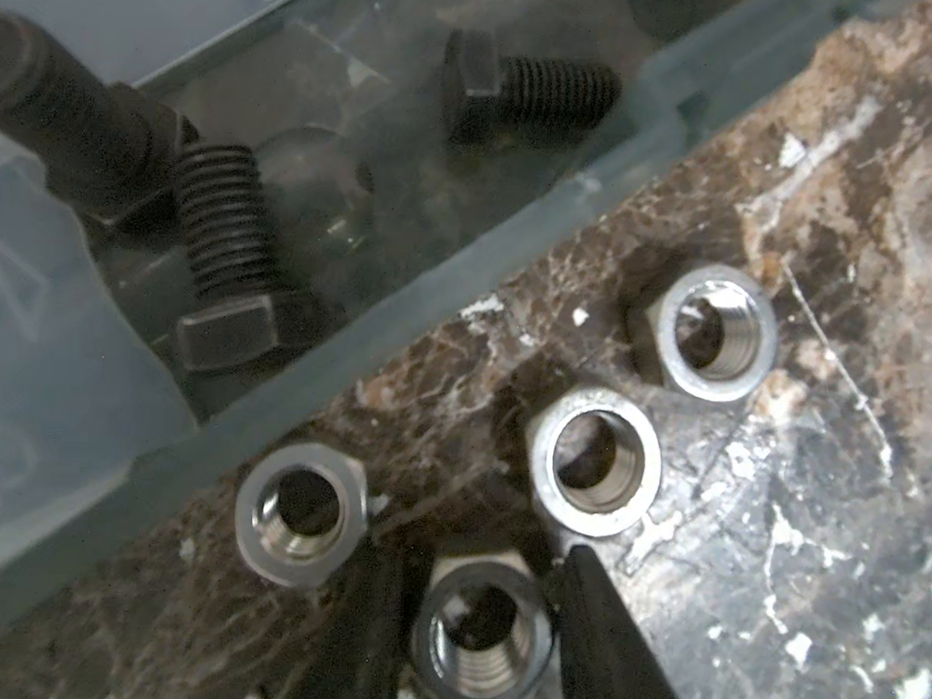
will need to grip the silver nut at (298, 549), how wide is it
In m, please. 0.022 m.
